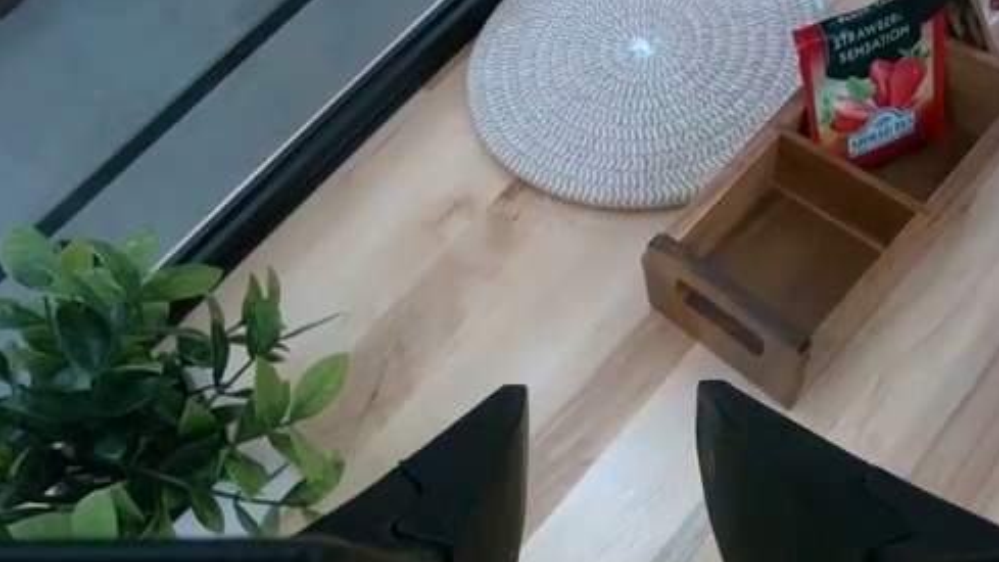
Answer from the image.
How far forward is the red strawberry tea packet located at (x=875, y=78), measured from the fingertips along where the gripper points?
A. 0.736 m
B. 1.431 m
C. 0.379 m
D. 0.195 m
D. 0.195 m
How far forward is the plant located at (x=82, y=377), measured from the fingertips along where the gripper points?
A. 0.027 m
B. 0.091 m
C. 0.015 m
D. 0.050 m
B. 0.091 m
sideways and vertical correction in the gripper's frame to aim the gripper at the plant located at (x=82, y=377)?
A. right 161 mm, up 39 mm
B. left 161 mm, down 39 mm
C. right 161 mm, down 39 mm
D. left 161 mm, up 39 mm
B. left 161 mm, down 39 mm
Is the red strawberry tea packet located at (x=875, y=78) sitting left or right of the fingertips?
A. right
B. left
A. right
